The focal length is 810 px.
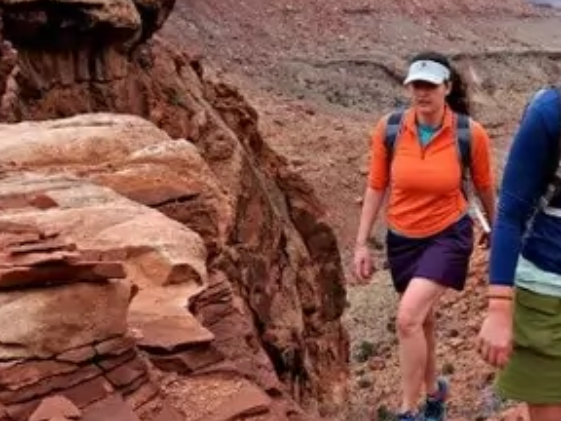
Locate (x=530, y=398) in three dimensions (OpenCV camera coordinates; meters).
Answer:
(0.79, 0.59, 2.46)

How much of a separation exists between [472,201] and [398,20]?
69.3 meters

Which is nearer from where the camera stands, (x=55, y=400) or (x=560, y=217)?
(x=560, y=217)

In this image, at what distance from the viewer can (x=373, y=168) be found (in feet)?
12.6

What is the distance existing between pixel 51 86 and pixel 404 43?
186 ft

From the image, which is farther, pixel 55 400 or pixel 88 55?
pixel 88 55

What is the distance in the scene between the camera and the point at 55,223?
418cm

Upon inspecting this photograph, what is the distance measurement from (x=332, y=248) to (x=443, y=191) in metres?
8.71

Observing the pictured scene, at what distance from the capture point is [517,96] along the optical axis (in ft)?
185

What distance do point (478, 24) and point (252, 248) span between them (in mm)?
72980

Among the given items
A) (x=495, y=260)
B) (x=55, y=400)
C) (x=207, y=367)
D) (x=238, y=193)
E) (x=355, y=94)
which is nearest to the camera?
(x=495, y=260)

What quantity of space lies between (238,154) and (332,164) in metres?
22.1

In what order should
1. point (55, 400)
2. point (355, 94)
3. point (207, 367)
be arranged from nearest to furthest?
point (55, 400), point (207, 367), point (355, 94)

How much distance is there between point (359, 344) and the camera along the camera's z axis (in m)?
14.8

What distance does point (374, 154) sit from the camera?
3.80 metres

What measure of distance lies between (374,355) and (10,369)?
1128 cm

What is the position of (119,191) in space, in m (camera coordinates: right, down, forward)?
(-0.96, -0.11, 5.24)

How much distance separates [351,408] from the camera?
8989mm

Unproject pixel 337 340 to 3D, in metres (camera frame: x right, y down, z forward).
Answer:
(0.82, 1.81, 11.34)

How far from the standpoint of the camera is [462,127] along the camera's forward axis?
3641mm

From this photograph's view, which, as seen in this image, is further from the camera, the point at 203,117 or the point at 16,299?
the point at 203,117

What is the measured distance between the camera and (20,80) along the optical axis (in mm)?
9666

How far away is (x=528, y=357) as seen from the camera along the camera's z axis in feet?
8.07
